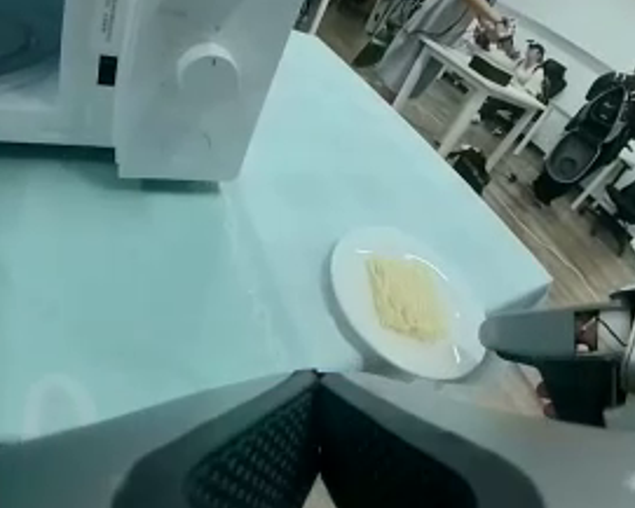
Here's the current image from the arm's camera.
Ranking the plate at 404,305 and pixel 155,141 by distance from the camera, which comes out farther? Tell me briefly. Looks like the plate at 404,305.
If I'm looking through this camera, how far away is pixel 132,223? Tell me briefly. Roughly 23.4cm from the viewpoint.
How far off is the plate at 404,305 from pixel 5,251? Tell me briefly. About 28.2cm.
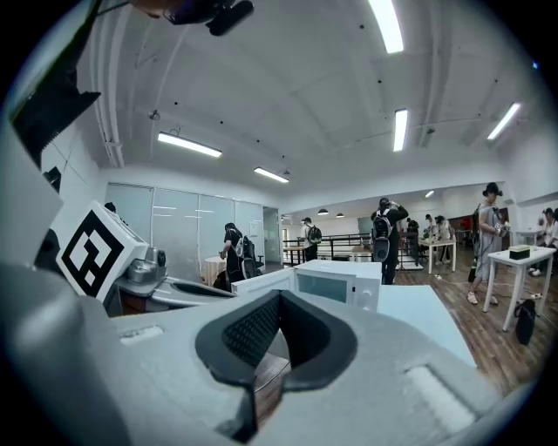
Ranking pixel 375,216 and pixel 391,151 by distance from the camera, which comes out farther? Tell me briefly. Looks like pixel 391,151.
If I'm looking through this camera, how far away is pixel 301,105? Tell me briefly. Roughly 201.2cm from the viewpoint.
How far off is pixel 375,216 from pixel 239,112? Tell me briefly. About 329.5cm.
